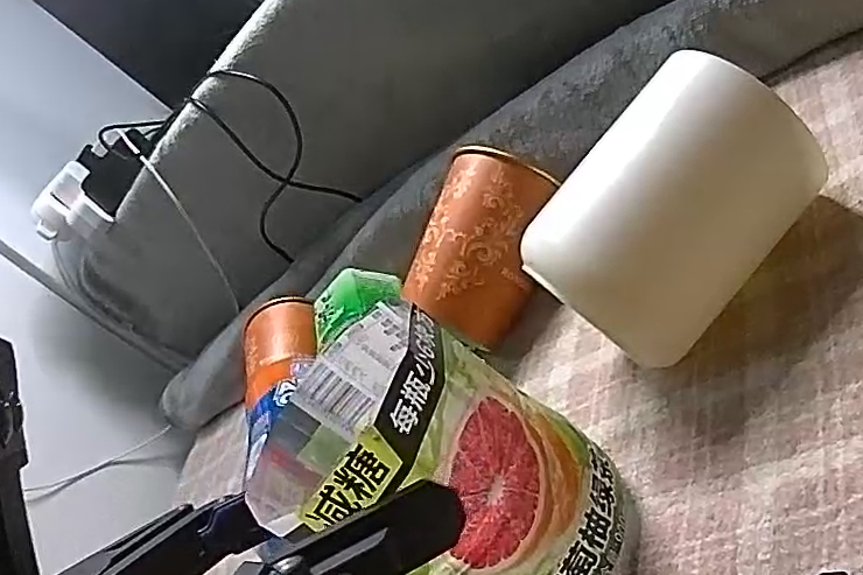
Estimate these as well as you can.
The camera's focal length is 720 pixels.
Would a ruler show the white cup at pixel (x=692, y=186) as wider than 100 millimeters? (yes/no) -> no
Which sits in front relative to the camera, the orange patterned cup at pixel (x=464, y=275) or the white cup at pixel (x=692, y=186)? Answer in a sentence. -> Between the orange patterned cup at pixel (x=464, y=275) and the white cup at pixel (x=692, y=186), the one closer to the camera is the white cup.
